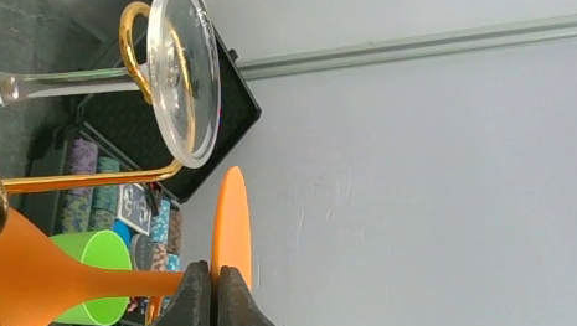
Q1. farther from camera: the spot at pixel x=57, y=226 than the spot at pixel x=549, y=308?
A1. No

Q2. Along the viewing direction, how far away is the spot at pixel x=348, y=167? I need it in inches.
A2. 36.1 in

Q3. Please estimate how far the spot at pixel x=348, y=167 lies from the spot at pixel x=475, y=68. I need it in inches.
A3. 10.0 in

Q4. What's the as-the-crow-flies distance from the spot at pixel x=57, y=226 to the spot at pixel x=526, y=208? I need it in inches.
A4. 26.5 in

Q5. What is the Euclidean distance between the spot at pixel x=549, y=308 and the spot at pixel x=454, y=222? I need it in inches.
A5. 7.0 in

